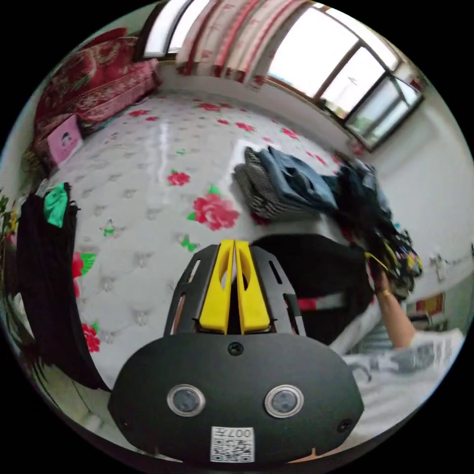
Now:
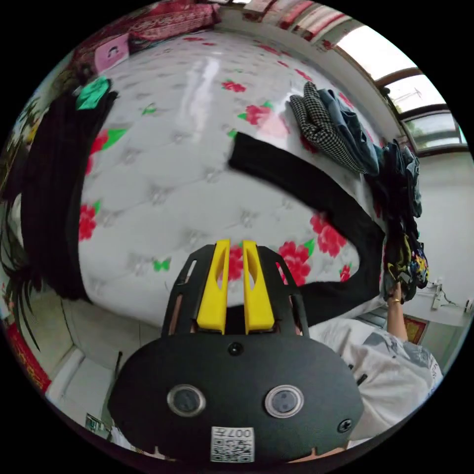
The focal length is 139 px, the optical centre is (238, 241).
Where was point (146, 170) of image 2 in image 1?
[124, 297]
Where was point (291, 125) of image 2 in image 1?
[239, 202]
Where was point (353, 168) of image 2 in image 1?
[310, 216]
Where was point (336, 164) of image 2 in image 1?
[293, 220]
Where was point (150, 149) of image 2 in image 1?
[121, 276]
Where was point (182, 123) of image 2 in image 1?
[140, 243]
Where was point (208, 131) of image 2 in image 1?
[164, 246]
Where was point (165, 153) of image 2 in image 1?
[134, 278]
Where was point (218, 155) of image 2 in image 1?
[178, 270]
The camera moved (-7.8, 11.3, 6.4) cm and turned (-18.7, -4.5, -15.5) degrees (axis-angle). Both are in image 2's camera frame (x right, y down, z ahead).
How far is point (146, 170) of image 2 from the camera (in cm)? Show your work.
In image 1: (124, 297)
Lens distortion: too large to triangulate
Depth by eye ≈ 22.4 cm
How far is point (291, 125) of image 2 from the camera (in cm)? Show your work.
In image 1: (239, 202)
Lens distortion: too large to triangulate
Depth by eye ≈ 33.4 cm
